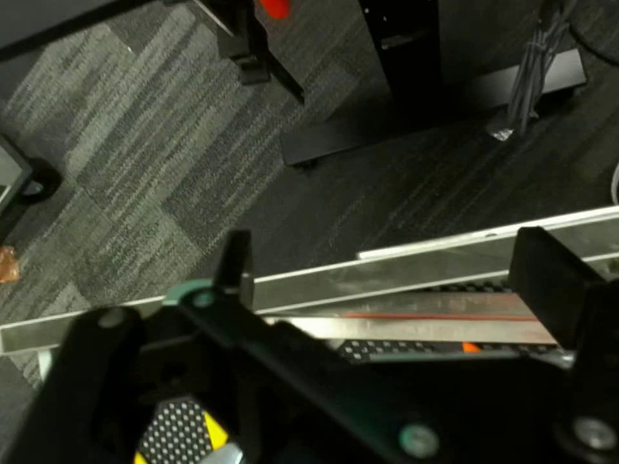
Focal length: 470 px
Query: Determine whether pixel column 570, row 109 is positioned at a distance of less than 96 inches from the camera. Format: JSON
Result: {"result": true}
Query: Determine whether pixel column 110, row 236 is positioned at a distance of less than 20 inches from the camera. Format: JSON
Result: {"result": false}
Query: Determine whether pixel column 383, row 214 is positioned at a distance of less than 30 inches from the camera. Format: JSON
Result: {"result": false}
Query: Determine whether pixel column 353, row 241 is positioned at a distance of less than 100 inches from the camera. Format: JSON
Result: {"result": true}
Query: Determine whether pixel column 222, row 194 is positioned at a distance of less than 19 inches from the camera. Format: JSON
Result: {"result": false}
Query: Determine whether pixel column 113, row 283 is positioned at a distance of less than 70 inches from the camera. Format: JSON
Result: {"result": true}
